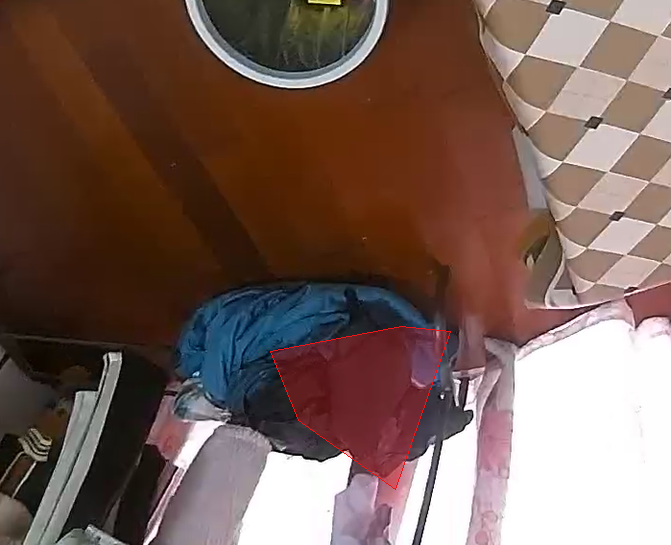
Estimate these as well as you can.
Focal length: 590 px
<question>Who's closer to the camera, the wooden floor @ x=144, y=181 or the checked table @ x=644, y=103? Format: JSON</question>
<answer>{"value": "checked table"}</answer>
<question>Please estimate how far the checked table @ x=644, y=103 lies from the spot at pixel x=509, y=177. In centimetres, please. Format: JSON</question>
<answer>{"value_cm": 59.9}</answer>
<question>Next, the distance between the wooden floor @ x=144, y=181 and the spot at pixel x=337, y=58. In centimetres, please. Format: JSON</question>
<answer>{"value_cm": 70.2}</answer>
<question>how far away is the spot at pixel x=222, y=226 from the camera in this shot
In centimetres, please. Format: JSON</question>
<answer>{"value_cm": 129.2}</answer>
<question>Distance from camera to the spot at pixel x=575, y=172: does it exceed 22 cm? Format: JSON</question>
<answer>{"value": true}</answer>
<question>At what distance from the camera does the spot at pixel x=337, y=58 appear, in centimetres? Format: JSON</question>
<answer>{"value_cm": 68.8}</answer>
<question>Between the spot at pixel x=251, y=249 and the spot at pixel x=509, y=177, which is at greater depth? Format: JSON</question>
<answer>{"value": "spot at pixel x=251, y=249"}</answer>
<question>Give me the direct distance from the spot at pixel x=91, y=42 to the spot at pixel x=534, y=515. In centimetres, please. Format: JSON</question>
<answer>{"value_cm": 126.0}</answer>
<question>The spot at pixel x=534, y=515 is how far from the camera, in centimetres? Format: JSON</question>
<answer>{"value_cm": 103.4}</answer>
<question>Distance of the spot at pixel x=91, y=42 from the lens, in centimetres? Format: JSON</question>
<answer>{"value_cm": 101.0}</answer>
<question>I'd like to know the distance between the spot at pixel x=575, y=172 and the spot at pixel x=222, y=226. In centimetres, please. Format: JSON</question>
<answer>{"value_cm": 89.8}</answer>
